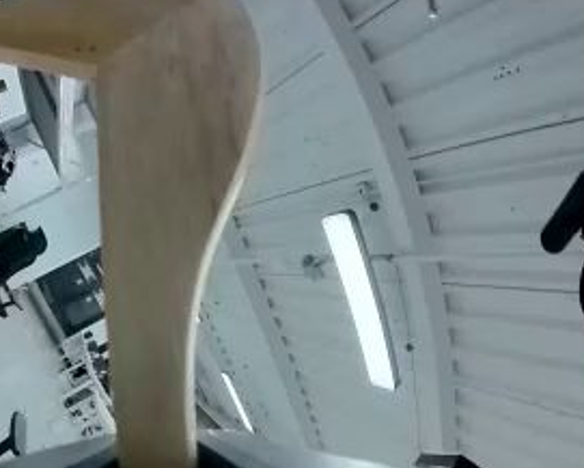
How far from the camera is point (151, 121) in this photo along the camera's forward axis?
8.7 cm

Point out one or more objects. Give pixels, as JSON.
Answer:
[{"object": "hanger", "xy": [177, 272]}]

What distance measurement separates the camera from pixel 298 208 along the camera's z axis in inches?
103.93

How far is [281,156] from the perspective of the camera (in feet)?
8.28

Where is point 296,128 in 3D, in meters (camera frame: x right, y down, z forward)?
(0.050, -0.725, 2.305)

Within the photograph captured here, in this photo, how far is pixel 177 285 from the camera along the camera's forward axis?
82mm

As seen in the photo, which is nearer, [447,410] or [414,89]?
[414,89]

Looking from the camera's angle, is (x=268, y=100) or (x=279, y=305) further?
(x=279, y=305)

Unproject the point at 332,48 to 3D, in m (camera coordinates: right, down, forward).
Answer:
(0.245, -0.912, 1.616)

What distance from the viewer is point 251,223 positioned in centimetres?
321.1

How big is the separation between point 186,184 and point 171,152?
1.1cm

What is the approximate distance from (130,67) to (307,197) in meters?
2.46

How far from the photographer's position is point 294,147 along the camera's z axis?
2.40 meters

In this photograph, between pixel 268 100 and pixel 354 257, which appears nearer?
pixel 354 257

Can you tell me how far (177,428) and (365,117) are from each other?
1.78 metres

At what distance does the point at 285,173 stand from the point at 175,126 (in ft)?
8.26

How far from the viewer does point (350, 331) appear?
9.041 feet

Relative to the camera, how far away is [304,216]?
2.63 metres
